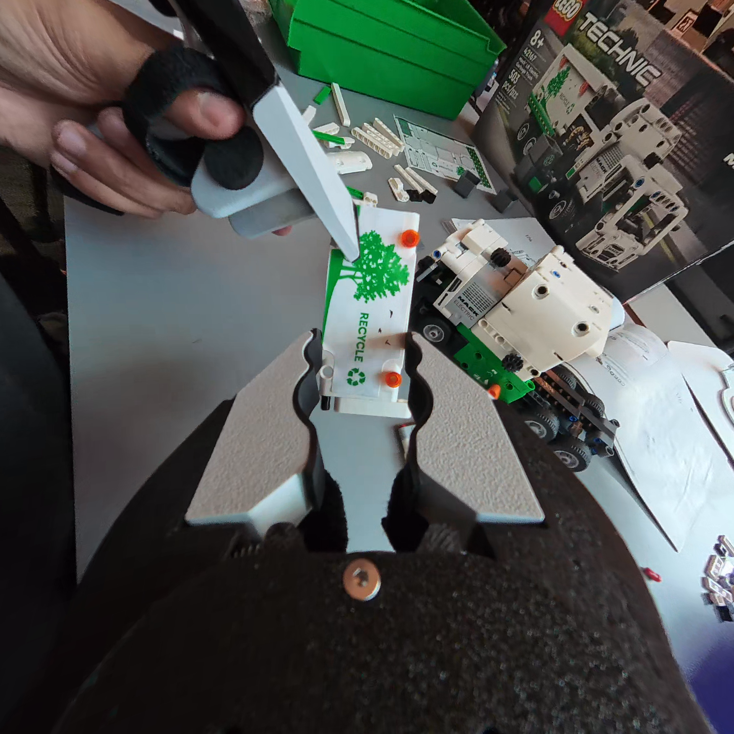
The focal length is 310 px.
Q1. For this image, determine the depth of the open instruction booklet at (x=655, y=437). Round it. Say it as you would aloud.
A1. thirty centimetres

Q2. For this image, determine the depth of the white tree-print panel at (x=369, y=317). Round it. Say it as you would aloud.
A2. fifteen centimetres

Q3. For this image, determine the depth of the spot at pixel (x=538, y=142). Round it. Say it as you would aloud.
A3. forty-two centimetres

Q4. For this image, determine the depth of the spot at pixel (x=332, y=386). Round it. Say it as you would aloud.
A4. fourteen centimetres

